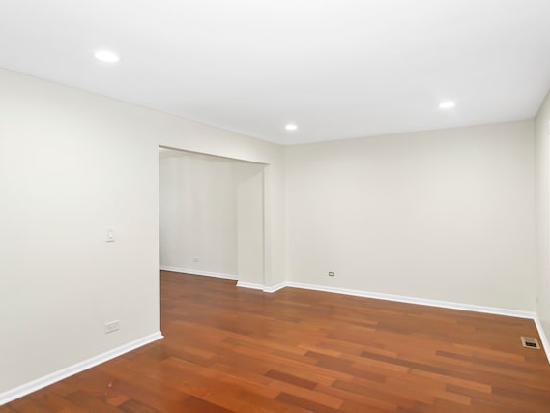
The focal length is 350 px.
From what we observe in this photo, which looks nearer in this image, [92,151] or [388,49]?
[388,49]

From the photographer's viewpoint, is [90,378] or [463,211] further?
[463,211]

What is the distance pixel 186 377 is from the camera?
2937mm

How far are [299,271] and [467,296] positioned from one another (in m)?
2.58

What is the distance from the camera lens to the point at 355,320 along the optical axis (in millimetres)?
4263

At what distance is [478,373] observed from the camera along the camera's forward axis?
2.90 meters

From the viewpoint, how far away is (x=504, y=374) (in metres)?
2.87

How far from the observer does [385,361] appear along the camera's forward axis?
317cm

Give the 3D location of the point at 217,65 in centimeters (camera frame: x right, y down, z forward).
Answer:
(-42, -103, 252)

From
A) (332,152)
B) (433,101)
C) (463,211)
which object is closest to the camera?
(433,101)

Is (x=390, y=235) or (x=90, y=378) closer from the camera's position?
(x=90, y=378)

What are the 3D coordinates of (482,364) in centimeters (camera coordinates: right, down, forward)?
(188, 142, 307)

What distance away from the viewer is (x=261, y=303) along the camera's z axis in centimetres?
508

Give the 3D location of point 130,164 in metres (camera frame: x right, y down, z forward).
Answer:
(-1.45, -0.42, 3.49)

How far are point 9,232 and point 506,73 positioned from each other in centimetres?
401

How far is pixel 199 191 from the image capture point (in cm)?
724

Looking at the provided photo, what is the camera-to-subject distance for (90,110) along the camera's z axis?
316 cm

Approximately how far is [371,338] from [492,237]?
2170 mm

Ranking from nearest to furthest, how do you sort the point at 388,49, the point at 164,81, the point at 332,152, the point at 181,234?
the point at 388,49 < the point at 164,81 < the point at 332,152 < the point at 181,234

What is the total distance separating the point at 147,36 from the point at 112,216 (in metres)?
1.85

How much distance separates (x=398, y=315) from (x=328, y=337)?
1.21m

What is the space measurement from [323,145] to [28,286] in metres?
4.32

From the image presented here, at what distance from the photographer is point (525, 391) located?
2620mm
